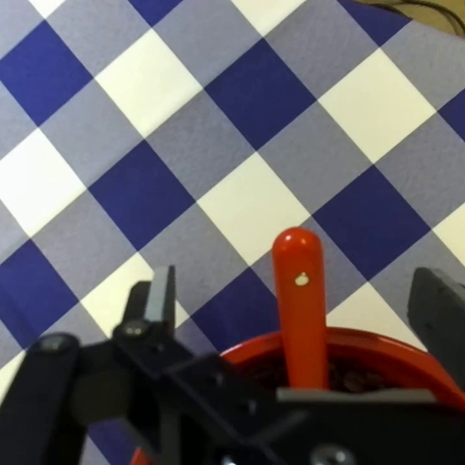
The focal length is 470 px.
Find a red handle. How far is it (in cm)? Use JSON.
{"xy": [296, 249], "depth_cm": 16.3}
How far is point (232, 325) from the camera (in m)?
0.247
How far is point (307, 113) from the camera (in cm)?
24.8
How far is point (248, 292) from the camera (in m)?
0.247
